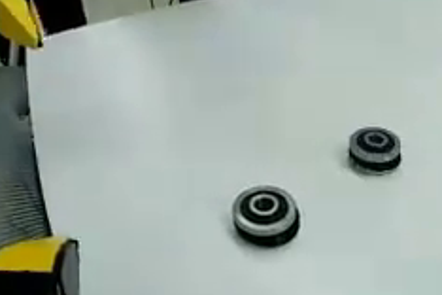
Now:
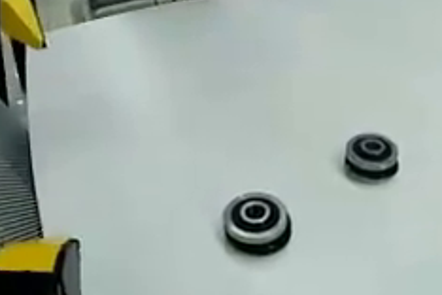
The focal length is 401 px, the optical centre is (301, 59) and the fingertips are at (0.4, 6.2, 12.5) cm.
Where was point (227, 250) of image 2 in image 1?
[236, 242]
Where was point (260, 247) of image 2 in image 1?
[268, 239]
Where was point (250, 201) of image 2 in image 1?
[258, 194]
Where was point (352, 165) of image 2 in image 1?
[356, 158]
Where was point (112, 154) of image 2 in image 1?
[117, 152]
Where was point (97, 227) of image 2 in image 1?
[101, 225]
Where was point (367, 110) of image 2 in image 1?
[366, 106]
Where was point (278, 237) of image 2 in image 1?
[286, 229]
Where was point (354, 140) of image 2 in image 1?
[357, 134]
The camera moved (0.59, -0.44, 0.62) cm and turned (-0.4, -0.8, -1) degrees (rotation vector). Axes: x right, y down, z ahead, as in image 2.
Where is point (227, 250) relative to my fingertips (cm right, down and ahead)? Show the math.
Same point in image 1: (236, 242)
Lens distortion: too large to triangulate
Estimated depth ≈ 23.1 cm
Right of the camera ≈ -4.7 cm
Down from the camera ≈ 12.1 cm
Offset = (right, down, depth) − fingertips = (-4.7, 12.1, 23.1) − (0.4, 6.2, 12.5) = (-5.1, 5.9, 10.6) cm
If I closed now, would that point be between the fingertips? no
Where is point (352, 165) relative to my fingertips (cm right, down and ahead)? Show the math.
Same point in image 1: (356, 158)
Lens distortion: small
With the camera's turn undone = (356, 158) rotated by (0.4, 0.8, 1) degrees = (360, 156)
Disparity in y = 156 − 165 = -9 px, too small to triangulate
Estimated depth ≈ 29.5 cm
Right of the camera ≈ 3.8 cm
Down from the camera ≈ 8.0 cm
Offset = (right, down, depth) − fingertips = (3.8, 8.0, 29.5) − (0.4, 6.2, 12.5) = (3.4, 1.8, 17.0) cm
If I closed now, would that point be between the fingertips? no
